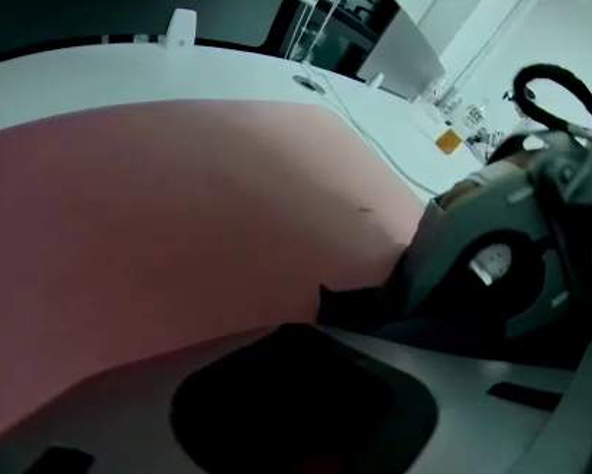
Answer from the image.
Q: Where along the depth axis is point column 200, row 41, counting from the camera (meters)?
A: 0.246 m from the camera.
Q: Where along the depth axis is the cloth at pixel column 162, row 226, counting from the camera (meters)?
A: 0.102 m from the camera.
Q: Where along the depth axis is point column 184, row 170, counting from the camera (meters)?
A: 0.127 m from the camera.
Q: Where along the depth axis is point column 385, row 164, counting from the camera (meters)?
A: 0.272 m from the camera.
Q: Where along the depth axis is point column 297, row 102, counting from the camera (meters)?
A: 0.268 m from the camera.
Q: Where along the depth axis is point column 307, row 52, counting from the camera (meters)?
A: 0.639 m from the camera.
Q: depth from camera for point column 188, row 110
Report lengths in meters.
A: The depth is 0.160 m.
